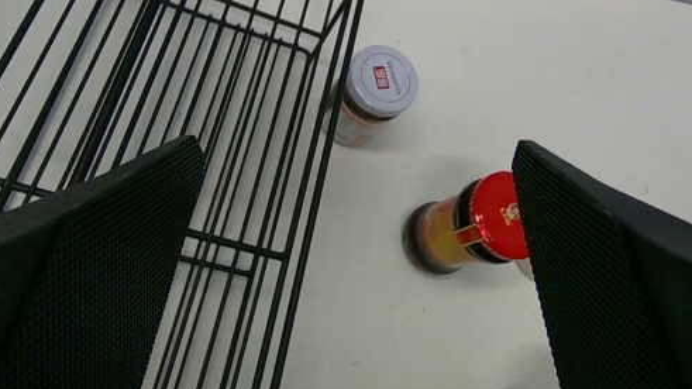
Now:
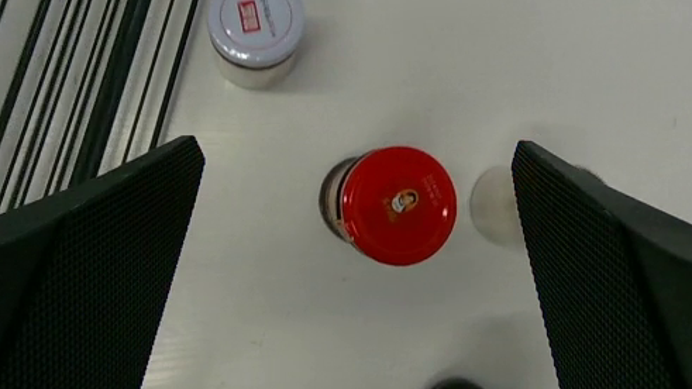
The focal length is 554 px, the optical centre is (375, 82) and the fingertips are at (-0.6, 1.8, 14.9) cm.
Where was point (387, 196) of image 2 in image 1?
[503, 206]
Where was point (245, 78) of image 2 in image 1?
[356, 131]
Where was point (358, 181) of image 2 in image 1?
[481, 194]
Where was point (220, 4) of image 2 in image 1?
[360, 67]
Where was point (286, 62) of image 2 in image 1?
[396, 118]
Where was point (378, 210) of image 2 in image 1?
[497, 217]
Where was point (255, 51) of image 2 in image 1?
[385, 103]
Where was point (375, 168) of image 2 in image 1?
[493, 184]
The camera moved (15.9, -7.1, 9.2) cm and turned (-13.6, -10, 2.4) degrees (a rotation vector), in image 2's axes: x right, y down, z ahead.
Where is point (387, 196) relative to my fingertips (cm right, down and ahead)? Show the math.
In image 1: (503, 206)
Lens distortion: small
Corrected for the turn = (503, 206) rotated by (13.6, 10, -2.4) degrees = (609, 68)
Disparity in x = 609 − 387 = 222 px
Pixels from centre = 609 − 375 = 234 px
Depth = (focal length × move right − pixels from centre × move ahead) / disparity = (554 × 15.9 − 234 × 9.2) / 222 = (8808.6 − 2152.8) / 222 = 6655.8 / 222 = 30.0 cm
Right of the camera = (x − centre x) × depth / focal length = (387 − 375) × 30.0 / 554 = 0.6 cm
Down from the camera = (y − centre y) × depth / focal length = (196 − 82) × 30.0 / 554 = 6.2 cm
Offset = (right, down, depth) − fingertips = (0.6, 6.2, 30.0) − (-0.6, 1.8, 14.9) = (1.2, 4.4, 15.1) cm
Between the fingers? no
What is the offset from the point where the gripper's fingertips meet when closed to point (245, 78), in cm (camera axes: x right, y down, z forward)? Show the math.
In image 1: (356, 131)
Lens distortion: small
Corrected for the turn = (356, 131) rotated by (13.6, 10, -2.4) degrees = (453, -3)
Disparity in x = 453 − 245 = 208 px
Pixels from centre = 453 − 375 = 78 px
Depth = (focal length × move right − pixels from centre × move ahead) / disparity = (554 × 15.9 − 78 × 9.2) / 208 = (8808.6 − 717.6) / 208 = 8091 / 208 = 38.9 cm
Right of the camera = (x − centre x) × depth / focal length = (245 − 375) × 38.9 / 554 = -9.1 cm
Down from the camera = (y − centre y) × depth / focal length = (78 − 82) × 38.9 / 554 = -0.3 cm
Offset = (right, down, depth) − fingertips = (-9.1, -0.3, 38.9) − (-0.6, 1.8, 14.9) = (-8.5, -2.1, 24.0) cm
Between the fingers? no
